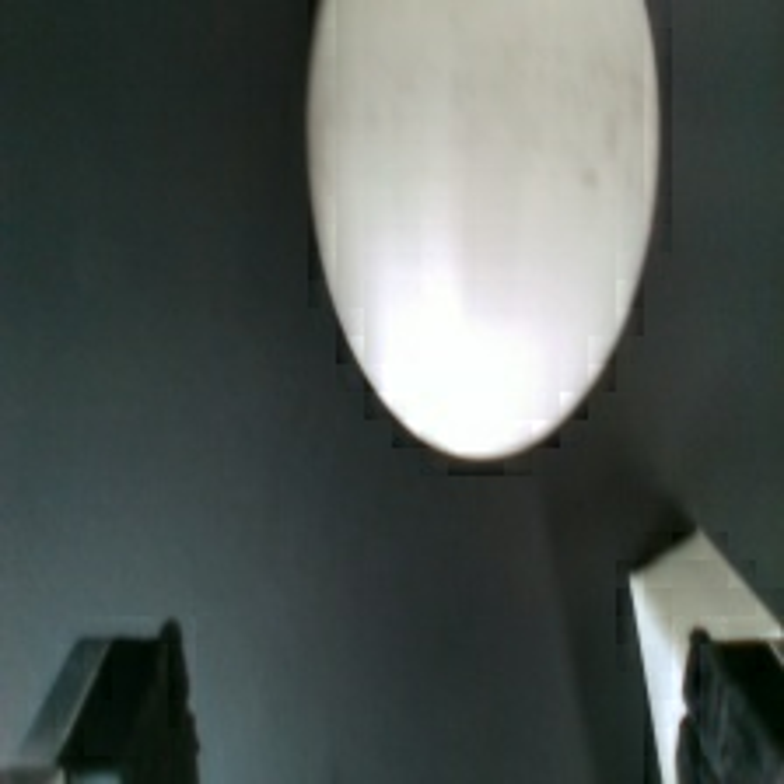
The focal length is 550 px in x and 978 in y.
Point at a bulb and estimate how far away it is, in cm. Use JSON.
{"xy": [484, 211], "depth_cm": 7.8}
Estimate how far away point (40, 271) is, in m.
0.129
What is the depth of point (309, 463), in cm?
14.0
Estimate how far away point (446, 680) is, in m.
0.151
